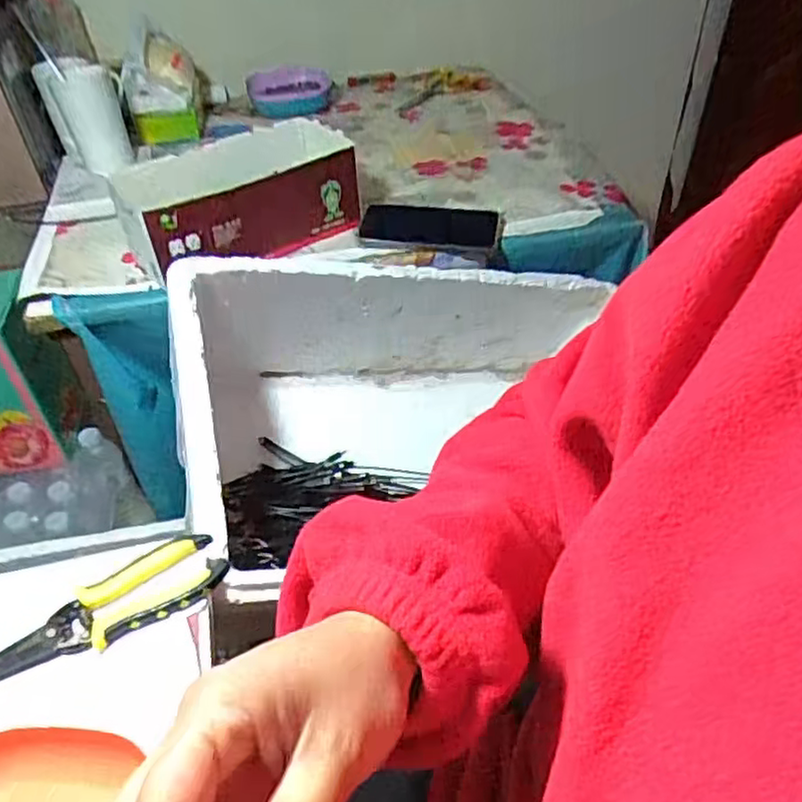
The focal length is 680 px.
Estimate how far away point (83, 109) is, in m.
0.893
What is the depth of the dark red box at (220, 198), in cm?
79.4
